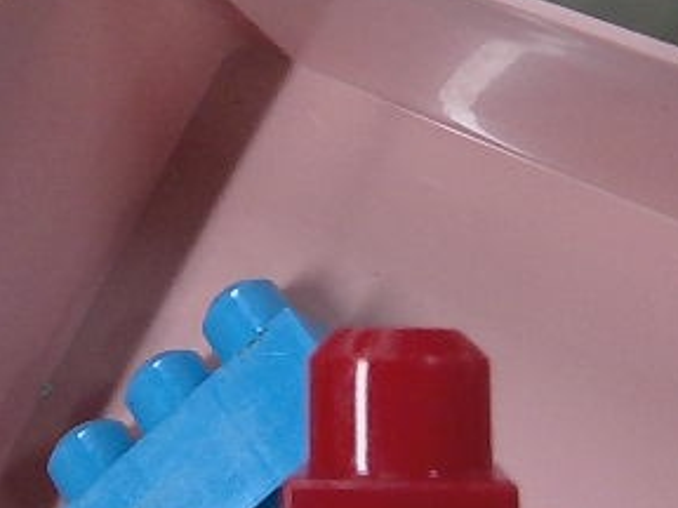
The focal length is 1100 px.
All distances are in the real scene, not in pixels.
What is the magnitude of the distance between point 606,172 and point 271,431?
117 mm

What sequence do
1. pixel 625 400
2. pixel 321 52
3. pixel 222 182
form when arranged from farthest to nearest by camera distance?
pixel 222 182, pixel 321 52, pixel 625 400

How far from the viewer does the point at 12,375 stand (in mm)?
357

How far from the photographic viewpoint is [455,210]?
13.28 inches

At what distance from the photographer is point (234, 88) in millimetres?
372

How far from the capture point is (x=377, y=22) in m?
0.285

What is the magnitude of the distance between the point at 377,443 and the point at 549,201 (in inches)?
7.56

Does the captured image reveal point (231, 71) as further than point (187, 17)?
Yes

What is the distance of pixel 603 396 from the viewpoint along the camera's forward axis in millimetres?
312

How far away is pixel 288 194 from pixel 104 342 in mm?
80

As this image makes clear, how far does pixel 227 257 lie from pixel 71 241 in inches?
1.99

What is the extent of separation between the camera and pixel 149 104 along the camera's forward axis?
1.168ft

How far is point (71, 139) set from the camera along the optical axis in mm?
332

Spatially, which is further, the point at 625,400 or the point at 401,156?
the point at 401,156

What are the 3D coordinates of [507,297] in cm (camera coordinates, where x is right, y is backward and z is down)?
(5.0, -32.7, 1.3)

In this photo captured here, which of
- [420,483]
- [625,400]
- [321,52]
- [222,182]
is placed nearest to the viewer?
[420,483]

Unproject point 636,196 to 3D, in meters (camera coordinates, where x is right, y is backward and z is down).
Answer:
(0.085, -0.314, -0.017)

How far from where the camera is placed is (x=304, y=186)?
356 millimetres

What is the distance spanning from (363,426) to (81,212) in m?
0.221

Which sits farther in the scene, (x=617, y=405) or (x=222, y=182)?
(x=222, y=182)

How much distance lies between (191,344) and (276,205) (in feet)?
0.174

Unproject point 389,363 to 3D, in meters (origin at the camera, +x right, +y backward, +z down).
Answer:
(0.007, -0.152, 0.015)

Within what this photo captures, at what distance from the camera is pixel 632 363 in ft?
1.021
